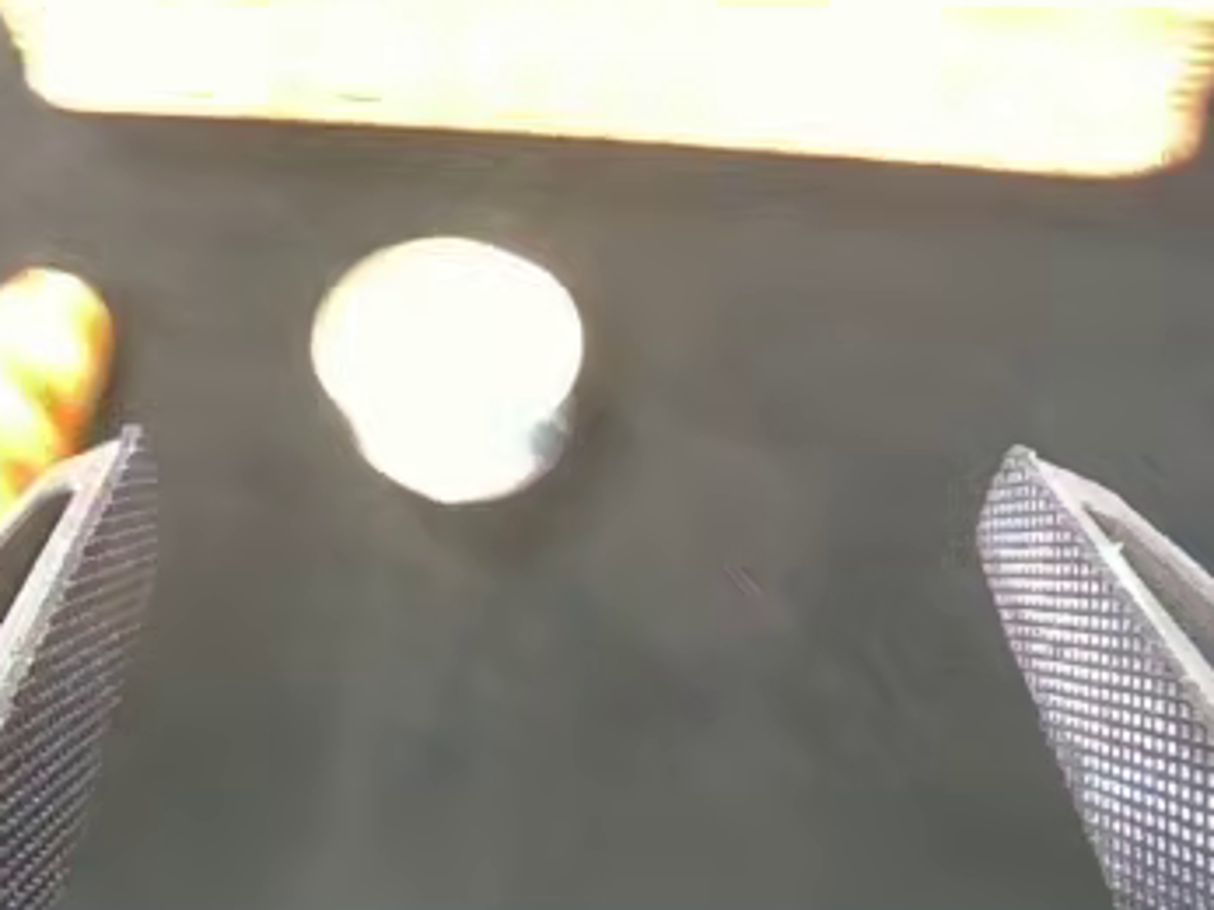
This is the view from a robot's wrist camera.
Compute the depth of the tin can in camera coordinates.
12.0in
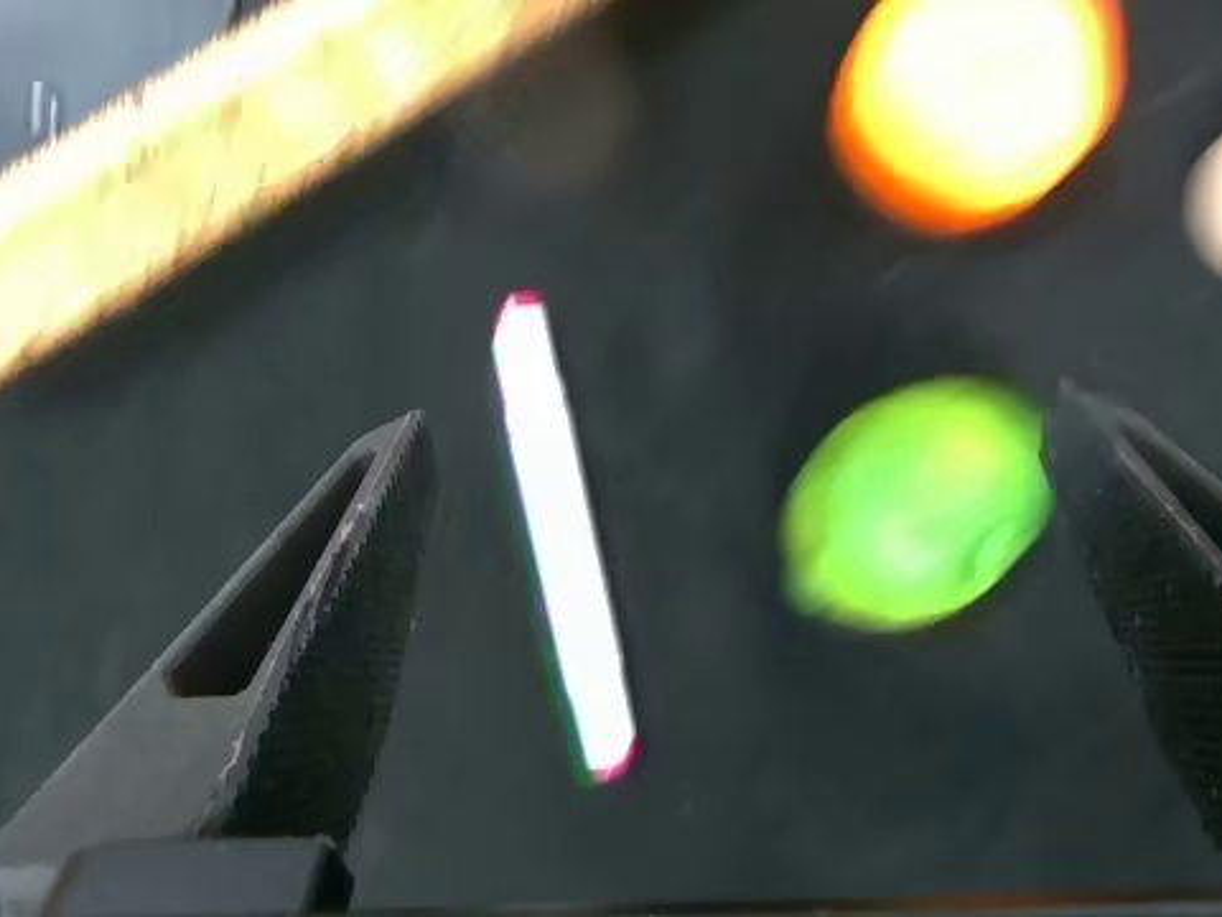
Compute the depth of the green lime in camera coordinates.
8.5in
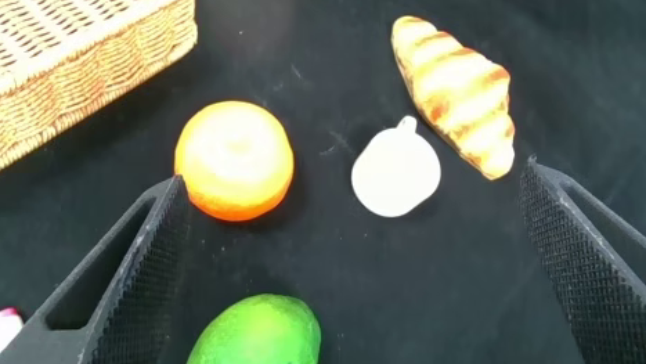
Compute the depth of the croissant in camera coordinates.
13.5in
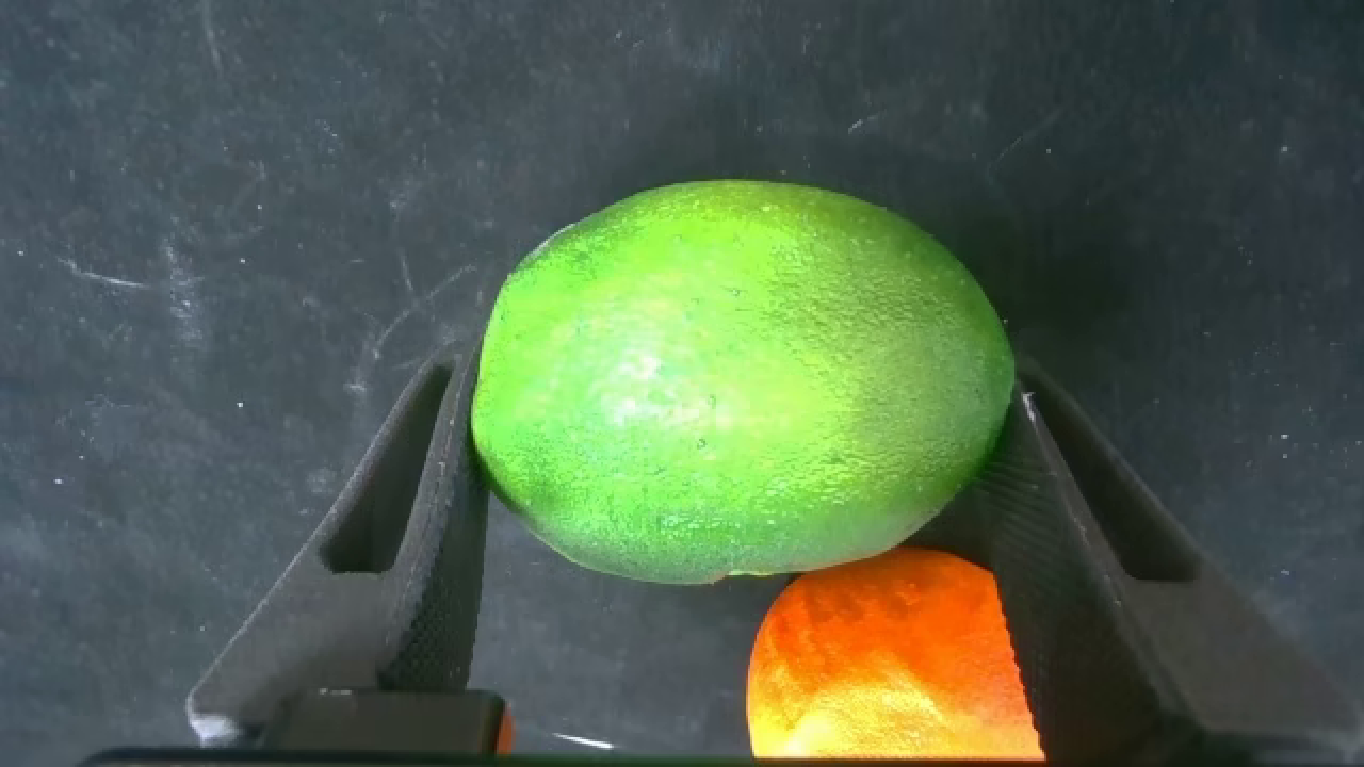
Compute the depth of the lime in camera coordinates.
3.3in
